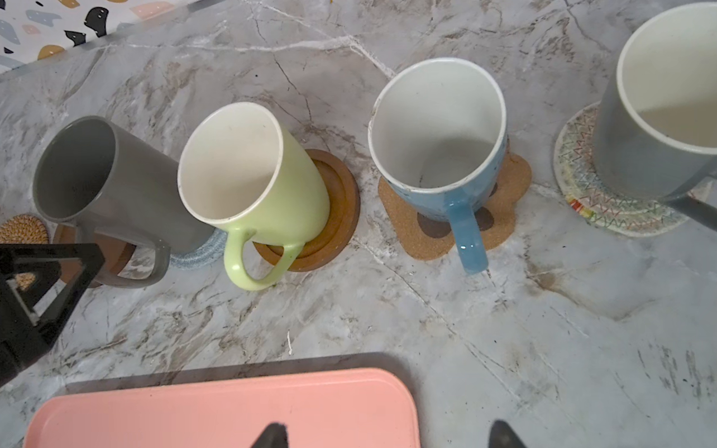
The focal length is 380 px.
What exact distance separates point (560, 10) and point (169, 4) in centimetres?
49.6

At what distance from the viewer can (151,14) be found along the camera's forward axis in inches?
21.64

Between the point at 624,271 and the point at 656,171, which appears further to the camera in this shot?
the point at 624,271

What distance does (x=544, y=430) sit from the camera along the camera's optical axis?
247 millimetres

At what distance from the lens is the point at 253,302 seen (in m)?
0.353

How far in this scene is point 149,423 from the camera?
0.352 metres

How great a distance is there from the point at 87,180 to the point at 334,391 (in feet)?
0.856

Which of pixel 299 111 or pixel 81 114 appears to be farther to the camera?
pixel 81 114

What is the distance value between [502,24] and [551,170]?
144 mm

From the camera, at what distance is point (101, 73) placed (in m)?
0.524

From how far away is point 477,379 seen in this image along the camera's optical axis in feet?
0.888

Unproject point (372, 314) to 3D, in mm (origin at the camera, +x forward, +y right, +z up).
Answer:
(311, 13, -70)

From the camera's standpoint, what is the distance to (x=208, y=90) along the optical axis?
449mm

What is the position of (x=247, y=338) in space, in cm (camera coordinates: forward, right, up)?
(34.5, -9.7, -9.6)

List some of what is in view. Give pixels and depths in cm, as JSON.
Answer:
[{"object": "light grey mug", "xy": [699, 98], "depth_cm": 21.9}, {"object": "cream woven coaster", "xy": [613, 220], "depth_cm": 26.1}]

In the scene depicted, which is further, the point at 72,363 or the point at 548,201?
the point at 72,363

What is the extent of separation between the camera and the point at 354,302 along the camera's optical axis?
31.9 cm
